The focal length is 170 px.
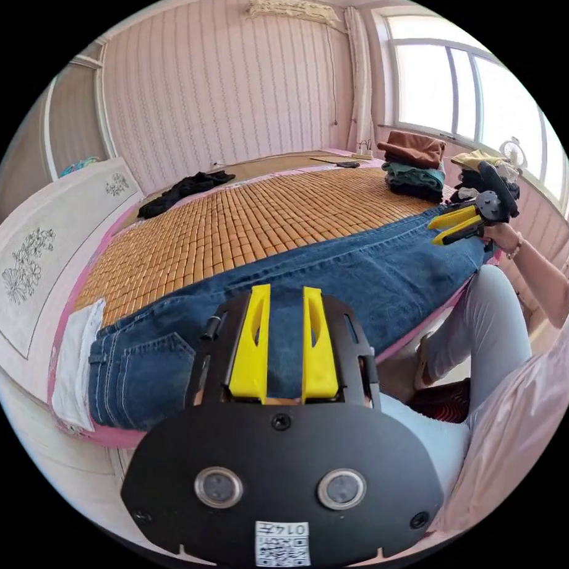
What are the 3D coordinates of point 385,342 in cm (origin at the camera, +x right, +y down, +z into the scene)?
(15.8, 9.1, 23.8)

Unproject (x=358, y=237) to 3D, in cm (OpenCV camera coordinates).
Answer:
(19.4, -12.3, 42.5)

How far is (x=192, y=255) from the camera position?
49.3 cm

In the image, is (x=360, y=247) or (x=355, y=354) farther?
(x=360, y=247)

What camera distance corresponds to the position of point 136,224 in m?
0.880

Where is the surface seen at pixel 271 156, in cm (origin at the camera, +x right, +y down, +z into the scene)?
(-16.5, -154.4, 176.6)

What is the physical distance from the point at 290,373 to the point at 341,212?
0.564 meters

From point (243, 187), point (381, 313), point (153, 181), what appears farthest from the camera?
point (153, 181)

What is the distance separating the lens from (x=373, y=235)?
428mm

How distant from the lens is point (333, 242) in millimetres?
419

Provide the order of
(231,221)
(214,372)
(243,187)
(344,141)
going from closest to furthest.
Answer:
(214,372)
(231,221)
(243,187)
(344,141)

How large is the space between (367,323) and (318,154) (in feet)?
6.344

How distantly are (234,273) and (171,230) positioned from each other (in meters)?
0.548

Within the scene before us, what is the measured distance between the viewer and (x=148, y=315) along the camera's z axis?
290 millimetres

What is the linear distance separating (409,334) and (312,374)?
26.0 cm

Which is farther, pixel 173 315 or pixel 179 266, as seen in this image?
pixel 179 266

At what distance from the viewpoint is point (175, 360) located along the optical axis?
9.06 inches

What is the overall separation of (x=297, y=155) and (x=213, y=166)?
1018mm

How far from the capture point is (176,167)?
5.124ft

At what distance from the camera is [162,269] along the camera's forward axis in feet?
1.554

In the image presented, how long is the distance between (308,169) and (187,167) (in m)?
1.557

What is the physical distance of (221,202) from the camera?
2.537 feet
